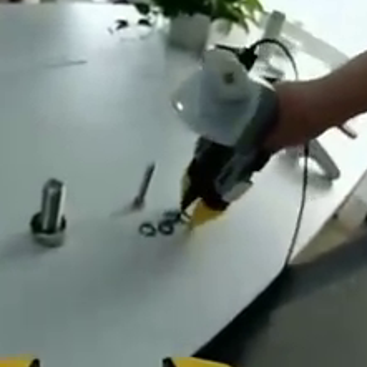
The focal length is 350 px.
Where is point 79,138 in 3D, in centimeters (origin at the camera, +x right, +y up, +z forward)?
(-14.7, 6.5, 48.2)

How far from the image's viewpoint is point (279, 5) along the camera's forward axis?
2650 mm

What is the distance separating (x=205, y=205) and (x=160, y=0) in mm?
782

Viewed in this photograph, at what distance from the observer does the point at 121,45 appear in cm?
89.1

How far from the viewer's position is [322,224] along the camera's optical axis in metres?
0.536

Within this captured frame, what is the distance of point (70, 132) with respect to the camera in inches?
19.17

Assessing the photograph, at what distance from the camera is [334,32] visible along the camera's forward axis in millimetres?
2487

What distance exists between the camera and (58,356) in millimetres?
242

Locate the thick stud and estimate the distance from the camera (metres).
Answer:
(49, 211), 0.300 metres

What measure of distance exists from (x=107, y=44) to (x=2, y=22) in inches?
12.31

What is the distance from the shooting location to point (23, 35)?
2.538 feet

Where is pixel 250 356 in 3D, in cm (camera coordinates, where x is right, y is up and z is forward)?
(7.5, -16.9, 32.1)

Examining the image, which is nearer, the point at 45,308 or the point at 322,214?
the point at 45,308

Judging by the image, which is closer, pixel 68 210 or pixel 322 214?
pixel 68 210

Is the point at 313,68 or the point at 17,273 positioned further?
the point at 313,68

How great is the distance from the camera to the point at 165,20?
1182 millimetres

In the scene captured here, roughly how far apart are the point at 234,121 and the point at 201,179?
105 millimetres

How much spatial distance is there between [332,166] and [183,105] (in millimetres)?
451
